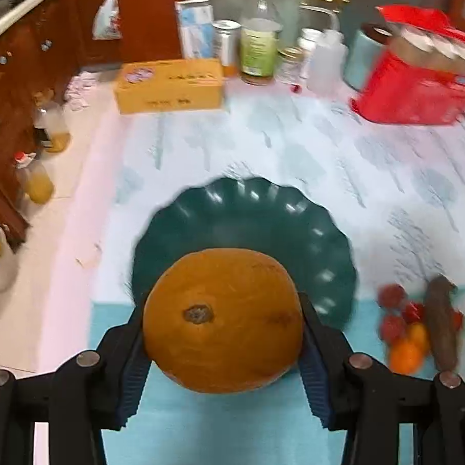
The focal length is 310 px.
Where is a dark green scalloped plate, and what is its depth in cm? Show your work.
Pixel: (247, 217)
Endpoints: (139, 235), (353, 259)
Span in pixels = sqrt((353 - 139)**2 + (259 - 235)**2) = 215 px
Actual span ~ 23.8 cm
Distance = focal length * actual span / span in pixels = 310 * 23.8 / 215 = 34.3 cm
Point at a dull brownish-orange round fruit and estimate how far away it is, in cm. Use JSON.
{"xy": [221, 319], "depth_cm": 8.5}
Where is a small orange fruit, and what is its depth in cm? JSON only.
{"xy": [405, 355], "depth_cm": 25.6}
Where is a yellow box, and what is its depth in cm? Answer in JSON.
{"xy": [170, 86], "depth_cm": 46.8}
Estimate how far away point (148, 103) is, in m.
0.487
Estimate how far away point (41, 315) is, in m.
1.023
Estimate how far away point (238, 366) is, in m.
0.083
